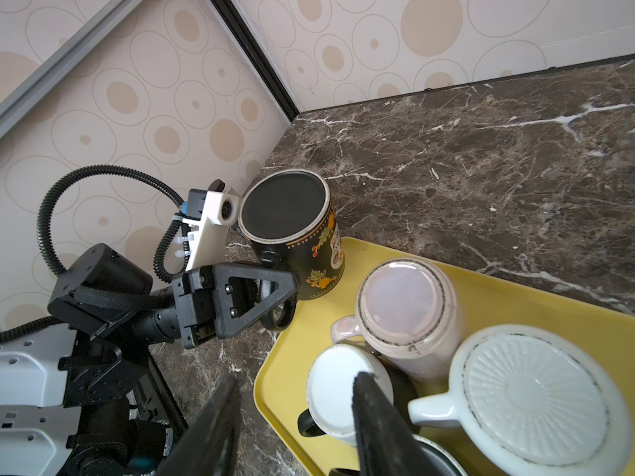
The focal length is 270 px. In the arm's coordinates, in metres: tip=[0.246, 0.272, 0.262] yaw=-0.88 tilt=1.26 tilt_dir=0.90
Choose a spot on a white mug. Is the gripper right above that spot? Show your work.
White mug: at (332, 392)
Where the gripper would land: (438, 449)
Offset right in the image ≈ -0.056 m
Offset up in the image ≈ 0.034 m
Image right, in the arm's axes = (cos(yaw), sin(yaw)) = (cos(-0.88), sin(-0.88)) = (0.637, -0.771)
Image up, in the arm's axes = (-sin(yaw), cos(yaw)) = (0.771, 0.637)
Move = offset right × image right + offset up × image up = -0.056 × (0.637, -0.771) + 0.034 × (0.771, 0.637) = (-0.009, 0.065) m
Goal = tip + move = (0.246, 0.272) + (-0.009, 0.065) = (0.237, 0.337) m
Length of the move = √((-0.009)² + 0.065²) = 0.066 m
Lined up (within 0.02 m)? 0.066 ≥ 0.02, so no
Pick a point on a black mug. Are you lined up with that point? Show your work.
Black mug: at (288, 218)
Where the gripper would land: (438, 449)
Offset right in the image ≈ -0.053 m
Offset up in the image ≈ 0.170 m
Image right, in the arm's axes = (cos(yaw), sin(yaw)) = (cos(-0.88), sin(-0.88)) = (0.637, -0.771)
Image up, in the arm's axes = (-sin(yaw), cos(yaw)) = (0.771, 0.637)
Move = offset right × image right + offset up × image up = -0.053 × (0.637, -0.771) + 0.170 × (0.771, 0.637) = (0.097, 0.149) m
Goal = tip + move = (0.246, 0.272) + (0.097, 0.149) = (0.343, 0.421) m
Length of the move = √(0.097² + 0.149²) = 0.178 m
Lined up (within 0.02 m)? 0.178 ≥ 0.02, so no
